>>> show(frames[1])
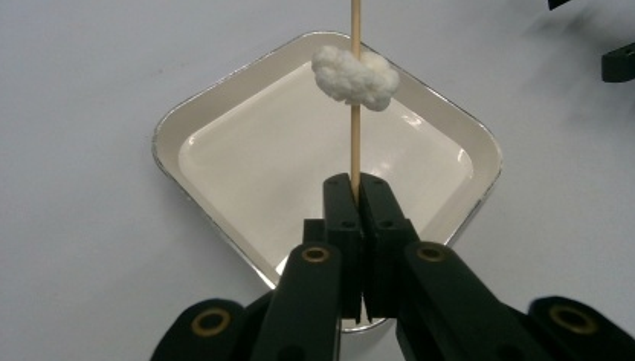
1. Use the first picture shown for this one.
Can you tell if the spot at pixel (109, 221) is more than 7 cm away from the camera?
yes
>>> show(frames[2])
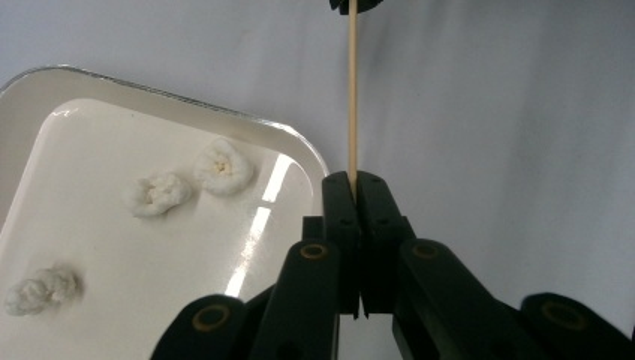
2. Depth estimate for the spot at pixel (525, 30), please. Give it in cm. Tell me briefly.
The depth is 14.2 cm.
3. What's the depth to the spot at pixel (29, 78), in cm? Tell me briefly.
Looks like 13.6 cm.
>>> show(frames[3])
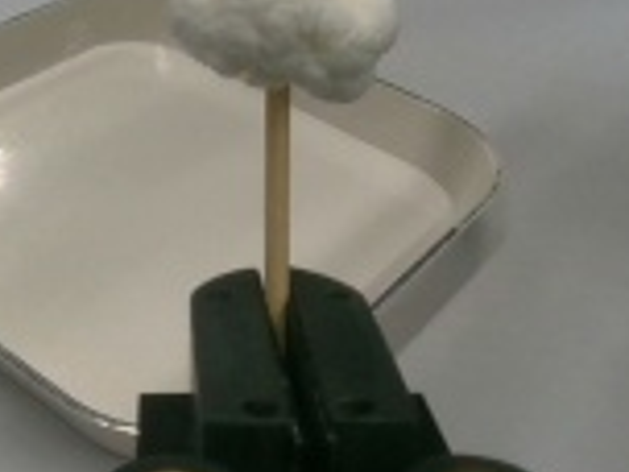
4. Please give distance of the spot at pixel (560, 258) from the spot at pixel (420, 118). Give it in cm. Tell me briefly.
Estimated: 5.6 cm.
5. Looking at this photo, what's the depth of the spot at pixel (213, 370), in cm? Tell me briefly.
The camera is 8.6 cm from the spot at pixel (213, 370).
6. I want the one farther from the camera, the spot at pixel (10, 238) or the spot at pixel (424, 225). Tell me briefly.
The spot at pixel (424, 225) is further.
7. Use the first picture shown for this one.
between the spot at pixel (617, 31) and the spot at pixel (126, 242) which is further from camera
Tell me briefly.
It would be the spot at pixel (617, 31).
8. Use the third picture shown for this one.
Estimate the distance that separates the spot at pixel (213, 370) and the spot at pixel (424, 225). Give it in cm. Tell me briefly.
Just about 17.2 cm.
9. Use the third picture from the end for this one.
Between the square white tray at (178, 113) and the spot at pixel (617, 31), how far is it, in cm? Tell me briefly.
That's roughly 37.6 cm.
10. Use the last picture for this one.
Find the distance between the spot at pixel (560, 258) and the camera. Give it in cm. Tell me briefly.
Its depth is about 25.6 cm.
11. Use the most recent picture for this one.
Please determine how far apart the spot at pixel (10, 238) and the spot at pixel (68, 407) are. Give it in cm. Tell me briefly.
Roughly 7.1 cm in a straight line.
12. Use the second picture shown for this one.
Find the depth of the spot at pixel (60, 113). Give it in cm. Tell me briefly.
Somewhere near 15.0 cm.
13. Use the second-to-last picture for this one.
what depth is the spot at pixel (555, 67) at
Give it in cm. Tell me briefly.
Close to 14.0 cm.
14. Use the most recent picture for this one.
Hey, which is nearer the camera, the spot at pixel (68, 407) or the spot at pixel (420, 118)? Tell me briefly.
The spot at pixel (68, 407), I think.
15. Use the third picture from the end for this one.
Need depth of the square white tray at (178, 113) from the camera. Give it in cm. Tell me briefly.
I'd say 17.8 cm.
